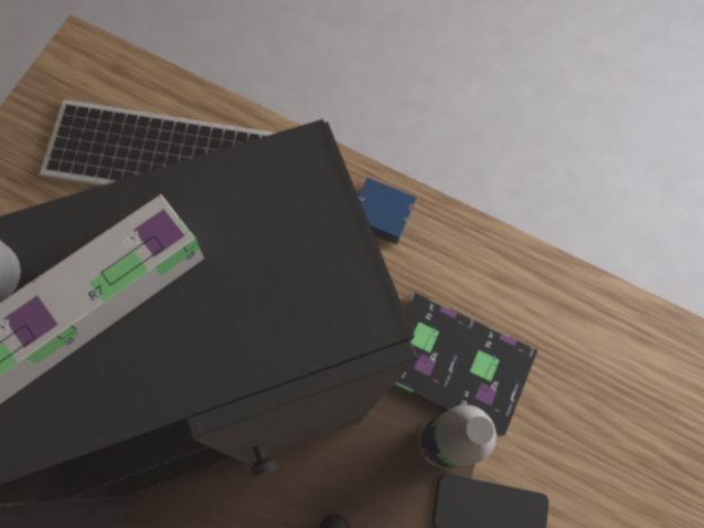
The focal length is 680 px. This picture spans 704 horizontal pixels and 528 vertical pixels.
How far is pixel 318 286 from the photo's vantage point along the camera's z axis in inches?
18.76

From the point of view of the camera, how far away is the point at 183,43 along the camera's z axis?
75.80 inches

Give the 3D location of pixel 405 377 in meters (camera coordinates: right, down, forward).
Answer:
(0.073, 0.156, 0.930)

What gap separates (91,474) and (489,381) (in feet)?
1.742

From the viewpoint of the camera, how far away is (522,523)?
2.915 ft

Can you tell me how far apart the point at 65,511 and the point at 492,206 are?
141.3 cm

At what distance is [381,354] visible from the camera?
46.5 centimetres

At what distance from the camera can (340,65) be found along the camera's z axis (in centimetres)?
193.8

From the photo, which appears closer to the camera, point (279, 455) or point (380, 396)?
point (380, 396)

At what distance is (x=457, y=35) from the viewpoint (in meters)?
1.997

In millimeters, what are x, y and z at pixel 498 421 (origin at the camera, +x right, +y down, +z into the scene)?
(198, 213, 920)

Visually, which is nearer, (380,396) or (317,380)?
(317,380)

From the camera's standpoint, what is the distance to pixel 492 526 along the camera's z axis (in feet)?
2.901

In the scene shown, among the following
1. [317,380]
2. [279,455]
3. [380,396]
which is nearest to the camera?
[317,380]

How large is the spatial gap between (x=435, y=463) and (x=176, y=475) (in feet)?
1.119

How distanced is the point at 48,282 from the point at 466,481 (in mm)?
651

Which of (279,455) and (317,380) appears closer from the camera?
(317,380)

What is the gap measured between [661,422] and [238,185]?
743 millimetres

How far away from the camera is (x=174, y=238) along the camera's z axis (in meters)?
0.436

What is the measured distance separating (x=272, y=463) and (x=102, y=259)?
314 millimetres

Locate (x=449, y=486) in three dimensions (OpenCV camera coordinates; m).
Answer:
(0.129, 0.295, 0.896)

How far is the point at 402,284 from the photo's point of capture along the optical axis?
0.991 metres

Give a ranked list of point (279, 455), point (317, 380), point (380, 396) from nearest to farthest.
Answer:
point (317, 380) < point (380, 396) < point (279, 455)
